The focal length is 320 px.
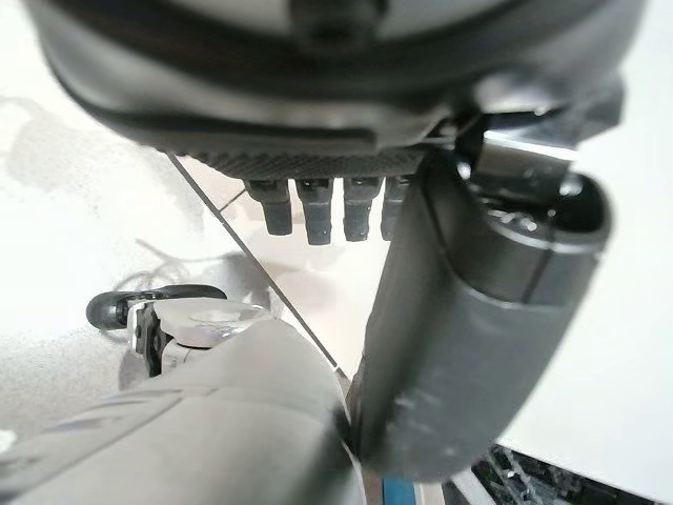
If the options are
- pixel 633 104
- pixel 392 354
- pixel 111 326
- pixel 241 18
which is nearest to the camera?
pixel 241 18

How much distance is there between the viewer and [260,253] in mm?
554

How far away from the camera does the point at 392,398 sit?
0.205 ft

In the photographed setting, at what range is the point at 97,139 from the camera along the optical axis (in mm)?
547

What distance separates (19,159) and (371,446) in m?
0.709

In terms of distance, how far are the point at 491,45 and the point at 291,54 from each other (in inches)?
1.09

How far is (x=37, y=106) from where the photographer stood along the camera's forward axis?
1.668ft

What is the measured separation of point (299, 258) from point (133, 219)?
33.5 centimetres

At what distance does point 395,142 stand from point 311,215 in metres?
0.107

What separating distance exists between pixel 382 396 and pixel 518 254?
0.039 metres

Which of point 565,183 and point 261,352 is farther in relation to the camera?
point 261,352

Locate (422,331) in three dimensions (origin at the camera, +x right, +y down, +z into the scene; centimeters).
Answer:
(1.2, 1.1, 5.4)

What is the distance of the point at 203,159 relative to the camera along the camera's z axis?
0.074 m

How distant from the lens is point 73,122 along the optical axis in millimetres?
532

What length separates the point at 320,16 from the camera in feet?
0.133

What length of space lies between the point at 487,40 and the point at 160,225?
0.663 metres

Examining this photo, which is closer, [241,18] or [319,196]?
[241,18]

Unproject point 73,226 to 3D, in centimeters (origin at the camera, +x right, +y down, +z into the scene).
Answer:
(-46.3, -6.7, 53.3)

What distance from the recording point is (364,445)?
7.6 centimetres

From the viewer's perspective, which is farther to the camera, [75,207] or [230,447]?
[75,207]

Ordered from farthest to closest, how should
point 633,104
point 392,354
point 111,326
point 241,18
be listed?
1. point 111,326
2. point 633,104
3. point 392,354
4. point 241,18

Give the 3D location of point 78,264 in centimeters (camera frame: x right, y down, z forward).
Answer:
(-45.8, -0.4, 53.8)

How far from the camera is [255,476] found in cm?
7.1
